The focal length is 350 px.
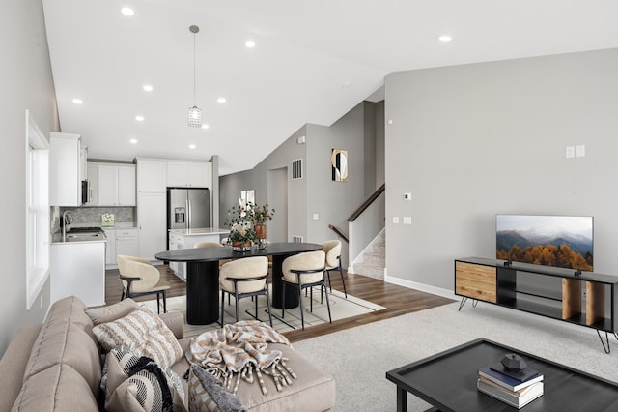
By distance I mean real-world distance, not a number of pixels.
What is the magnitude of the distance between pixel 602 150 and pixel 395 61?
270 centimetres

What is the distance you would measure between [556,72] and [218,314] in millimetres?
4817

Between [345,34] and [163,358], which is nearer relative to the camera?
[163,358]

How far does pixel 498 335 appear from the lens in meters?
3.69

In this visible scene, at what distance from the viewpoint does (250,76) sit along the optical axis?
5512mm

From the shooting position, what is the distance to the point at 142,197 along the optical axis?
25.6ft

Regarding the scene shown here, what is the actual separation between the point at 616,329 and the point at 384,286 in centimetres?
296

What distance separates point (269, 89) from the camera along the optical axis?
19.5ft

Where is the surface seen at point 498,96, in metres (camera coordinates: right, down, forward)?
(2.46, -1.42, 4.57)

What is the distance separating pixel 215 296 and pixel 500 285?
3344 millimetres

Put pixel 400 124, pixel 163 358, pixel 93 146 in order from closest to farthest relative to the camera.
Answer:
pixel 163 358
pixel 400 124
pixel 93 146

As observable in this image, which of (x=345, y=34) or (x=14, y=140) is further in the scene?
(x=345, y=34)

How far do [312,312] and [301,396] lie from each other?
2722 mm

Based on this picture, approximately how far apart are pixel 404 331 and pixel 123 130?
20.0ft

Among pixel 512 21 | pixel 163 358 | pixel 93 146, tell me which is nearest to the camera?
pixel 163 358

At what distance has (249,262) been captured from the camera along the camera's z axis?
363cm

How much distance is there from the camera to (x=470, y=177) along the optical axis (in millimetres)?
4863

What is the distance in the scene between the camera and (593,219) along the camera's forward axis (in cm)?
369

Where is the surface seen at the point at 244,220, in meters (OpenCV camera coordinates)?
(-0.80, 0.19, 4.39)

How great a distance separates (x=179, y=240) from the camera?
6453 millimetres

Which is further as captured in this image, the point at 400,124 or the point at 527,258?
the point at 400,124

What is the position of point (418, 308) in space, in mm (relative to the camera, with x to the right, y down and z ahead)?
(1428, 1328, 4598)

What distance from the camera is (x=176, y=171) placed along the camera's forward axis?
8.12 meters
